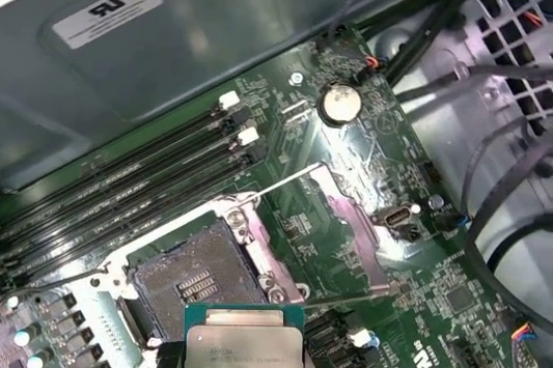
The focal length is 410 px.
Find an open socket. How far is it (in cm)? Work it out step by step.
Pixel: (196, 275)
Edge pixels: (146, 310), (245, 258)
Span in pixels = √((245 − 146)² + (310 − 258)²) = 112 px
True span ≈ 5.9 cm
Distance = focal length × true span / span in pixels = 410 × 5.9 / 112 = 21.6 cm
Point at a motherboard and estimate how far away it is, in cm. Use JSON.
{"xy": [449, 294], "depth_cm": 22.0}
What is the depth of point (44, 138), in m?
0.18
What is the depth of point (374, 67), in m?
0.21
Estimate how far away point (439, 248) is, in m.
0.22
